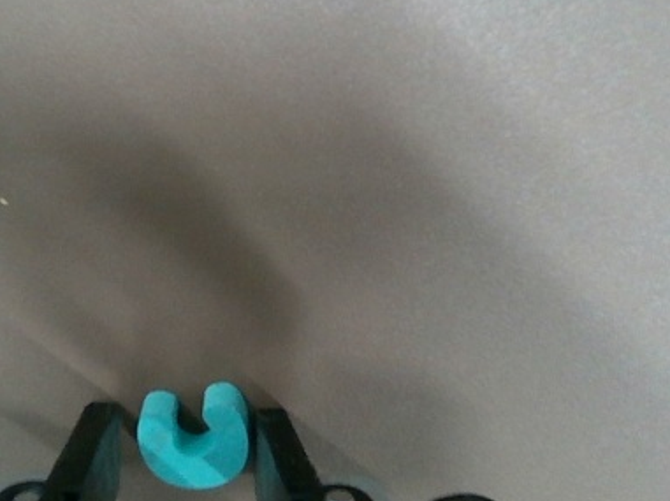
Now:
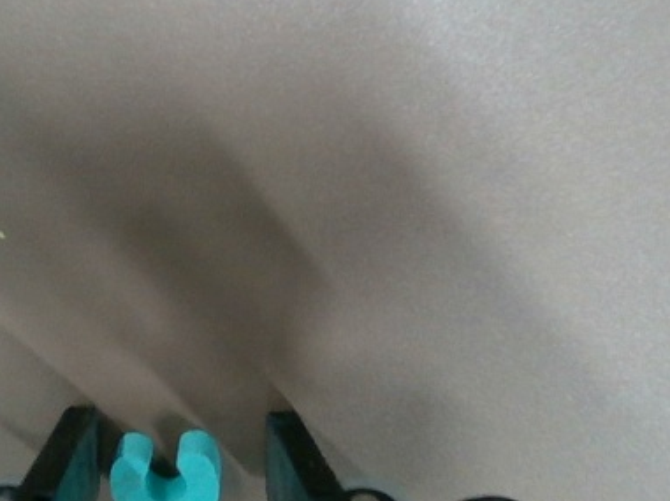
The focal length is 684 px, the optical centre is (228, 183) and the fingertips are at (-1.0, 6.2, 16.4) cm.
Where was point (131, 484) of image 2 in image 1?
[159, 440]
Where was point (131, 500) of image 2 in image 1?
[160, 456]
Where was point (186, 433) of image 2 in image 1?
[211, 386]
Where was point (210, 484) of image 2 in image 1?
[238, 434]
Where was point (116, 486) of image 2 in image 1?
[145, 443]
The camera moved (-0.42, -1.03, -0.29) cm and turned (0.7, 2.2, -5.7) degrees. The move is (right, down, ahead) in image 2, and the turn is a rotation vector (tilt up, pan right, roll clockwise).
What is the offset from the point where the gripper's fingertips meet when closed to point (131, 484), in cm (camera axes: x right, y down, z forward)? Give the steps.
In image 1: (159, 440)
Lens distortion: small
Without the rotation = (159, 440) rotated by (-0.7, -2.2, 5.7) degrees = (106, 441)
Disparity in y = 441 - 484 = -43 px
Pixels from centre = 441 - 183 = 258 px
Depth = (focal length * move down - pixels from centre * move ahead) / disparity = (684 * (-1.03) - 258 * (-0.29)) / (-43) = (-704.52 - (-74.82)) / (-43) = -629.7 / (-43) = 14.6 cm
Right of the camera = (x - centre x) * depth / focal length = (131 - 228) * 14.6 / 684 = -2.1 cm
Down from the camera = (y - centre y) * depth / focal length = (484 - 183) * 14.6 / 684 = 6.4 cm
From the fingertips = (right, down, depth) - fingertips = (-2.1, 6.4, 14.6) - (-1.0, 6.2, 16.4) = (-1.1, 0.2, -1.8) cm
Between the fingers? yes
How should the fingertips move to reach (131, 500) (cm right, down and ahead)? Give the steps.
In image 1: (160, 456)
Lens distortion: small
Without the rotation = (160, 456) rotated by (-0.7, -2.2, 5.7) degrees = (105, 458)
Disparity in y = 458 - 500 = -42 px
Pixels from centre = 458 - 183 = 275 px
Depth = (focal length * move down - pixels from centre * move ahead) / disparity = (684 * (-1.03) - 275 * (-0.29)) / (-42) = (-704.52 - (-79.75)) / (-42) = -624.77 / (-42) = 14.9 cm
Right of the camera = (x - centre x) * depth / focal length = (131 - 228) * 14.9 / 684 = -2.1 cm
Down from the camera = (y - centre y) * depth / focal length = (500 - 183) * 14.9 / 684 = 6.9 cm
From the fingertips = (right, down, depth) - fingertips = (-2.1, 6.9, 14.9) - (-1.0, 6.2, 16.4) = (-1.1, 0.7, -1.5) cm
Between the fingers? yes
